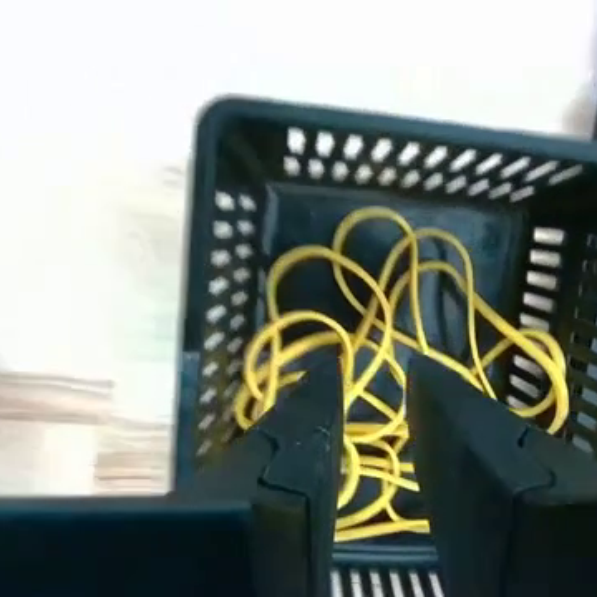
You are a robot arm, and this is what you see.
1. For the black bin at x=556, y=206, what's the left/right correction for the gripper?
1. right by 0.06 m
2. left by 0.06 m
1
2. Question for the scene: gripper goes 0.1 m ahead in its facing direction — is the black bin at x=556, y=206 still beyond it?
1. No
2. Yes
1
